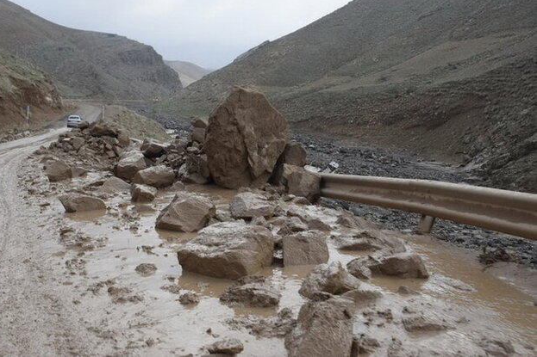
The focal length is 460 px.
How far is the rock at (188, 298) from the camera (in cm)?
376.6
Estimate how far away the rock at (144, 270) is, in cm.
448.8
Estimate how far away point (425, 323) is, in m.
3.209
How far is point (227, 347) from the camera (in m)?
2.848
